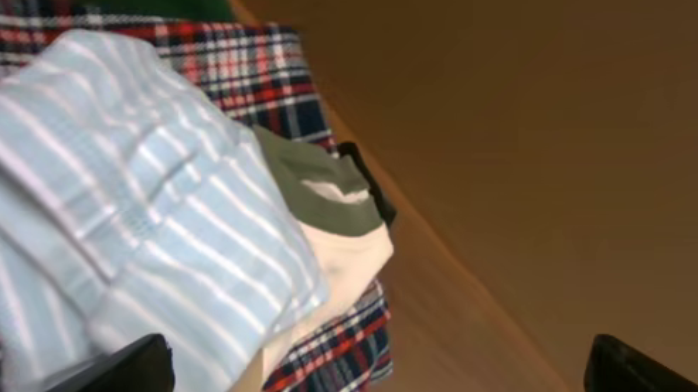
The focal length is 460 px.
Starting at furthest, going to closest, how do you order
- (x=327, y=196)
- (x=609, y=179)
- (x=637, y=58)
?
(x=609, y=179)
(x=637, y=58)
(x=327, y=196)

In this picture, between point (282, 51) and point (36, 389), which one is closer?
point (36, 389)

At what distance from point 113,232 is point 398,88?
250 millimetres

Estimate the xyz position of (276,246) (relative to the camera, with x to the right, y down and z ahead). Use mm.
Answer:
(-28, 20, 184)

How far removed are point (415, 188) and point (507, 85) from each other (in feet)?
0.492

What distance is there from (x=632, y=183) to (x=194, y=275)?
0.308m

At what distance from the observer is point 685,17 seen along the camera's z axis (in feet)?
0.764

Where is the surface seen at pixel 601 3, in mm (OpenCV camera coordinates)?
(143, -109, 248)

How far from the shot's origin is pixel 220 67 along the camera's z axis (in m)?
0.249

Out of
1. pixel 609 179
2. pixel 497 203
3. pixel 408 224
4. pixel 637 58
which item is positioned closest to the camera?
pixel 637 58

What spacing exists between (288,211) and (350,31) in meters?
0.193

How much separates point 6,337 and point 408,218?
33.5 centimetres

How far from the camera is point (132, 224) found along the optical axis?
0.542 ft

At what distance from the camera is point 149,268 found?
163 millimetres

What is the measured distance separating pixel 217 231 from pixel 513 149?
25.6 centimetres

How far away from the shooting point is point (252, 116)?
0.253 m

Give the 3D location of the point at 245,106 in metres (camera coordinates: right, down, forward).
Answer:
(-0.055, -0.048, 0.252)

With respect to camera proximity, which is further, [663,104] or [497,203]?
[497,203]

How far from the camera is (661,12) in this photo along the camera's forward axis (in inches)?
9.32

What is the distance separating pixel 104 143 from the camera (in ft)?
0.531

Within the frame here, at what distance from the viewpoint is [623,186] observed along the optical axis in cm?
32.8

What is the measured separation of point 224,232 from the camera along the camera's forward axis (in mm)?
176

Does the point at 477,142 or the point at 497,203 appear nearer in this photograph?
the point at 477,142
